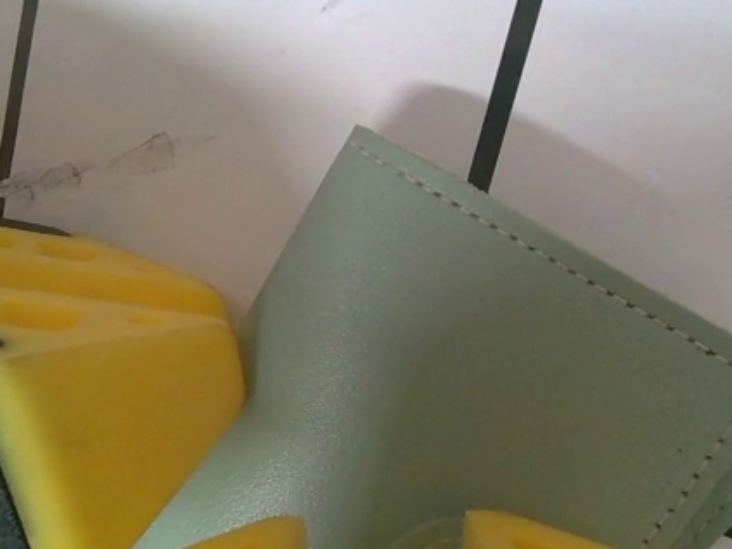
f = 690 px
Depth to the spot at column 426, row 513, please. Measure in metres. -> approximately 0.100 metres
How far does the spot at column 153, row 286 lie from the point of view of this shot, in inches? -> approximately 4.5 inches
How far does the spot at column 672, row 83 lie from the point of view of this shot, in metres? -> approximately 0.103 metres
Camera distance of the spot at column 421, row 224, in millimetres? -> approximately 102 millimetres
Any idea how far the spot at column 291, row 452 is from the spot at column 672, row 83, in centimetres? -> approximately 8.1 centimetres
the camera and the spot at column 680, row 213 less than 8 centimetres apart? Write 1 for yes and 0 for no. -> 0
